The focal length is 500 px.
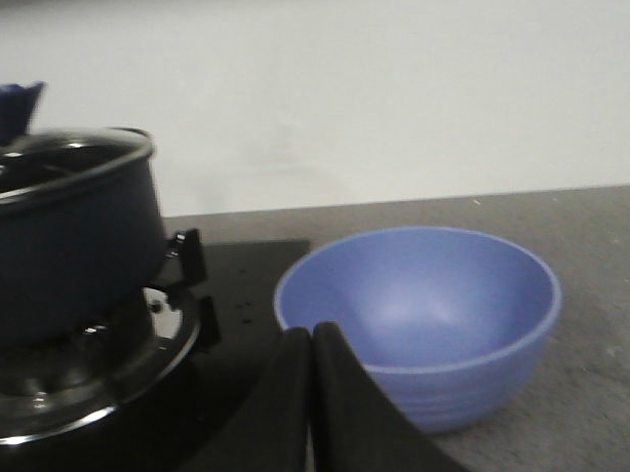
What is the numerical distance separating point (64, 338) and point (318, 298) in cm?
16.1

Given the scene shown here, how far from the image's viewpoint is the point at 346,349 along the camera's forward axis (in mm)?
99

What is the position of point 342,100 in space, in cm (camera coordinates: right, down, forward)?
(3.0, -15.0, 55.2)

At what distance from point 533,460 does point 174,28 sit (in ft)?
1.666

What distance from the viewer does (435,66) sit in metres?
0.532

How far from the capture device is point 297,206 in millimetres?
609

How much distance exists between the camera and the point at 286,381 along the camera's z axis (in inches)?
3.43

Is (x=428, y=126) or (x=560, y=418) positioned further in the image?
(x=428, y=126)

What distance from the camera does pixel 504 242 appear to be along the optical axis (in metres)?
0.310

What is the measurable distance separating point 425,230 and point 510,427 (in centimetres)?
13.0

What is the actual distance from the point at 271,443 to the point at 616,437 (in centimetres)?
25.7

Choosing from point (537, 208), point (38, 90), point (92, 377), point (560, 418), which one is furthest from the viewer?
point (537, 208)

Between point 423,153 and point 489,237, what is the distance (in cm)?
27.0

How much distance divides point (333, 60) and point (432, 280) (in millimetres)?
297

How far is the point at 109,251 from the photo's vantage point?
0.296 m

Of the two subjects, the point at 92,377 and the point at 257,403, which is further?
the point at 92,377

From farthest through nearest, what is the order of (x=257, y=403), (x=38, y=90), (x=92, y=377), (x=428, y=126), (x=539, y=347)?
(x=428, y=126) > (x=92, y=377) > (x=38, y=90) > (x=539, y=347) > (x=257, y=403)

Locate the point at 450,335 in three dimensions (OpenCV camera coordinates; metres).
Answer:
(0.089, 0.065, 0.332)

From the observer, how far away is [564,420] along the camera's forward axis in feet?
0.892

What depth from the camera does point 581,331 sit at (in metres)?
0.335

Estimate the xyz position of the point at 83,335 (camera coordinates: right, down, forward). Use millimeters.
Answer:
(-132, 56, 290)

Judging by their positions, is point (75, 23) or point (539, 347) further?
point (75, 23)

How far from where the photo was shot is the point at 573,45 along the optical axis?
1.692 feet
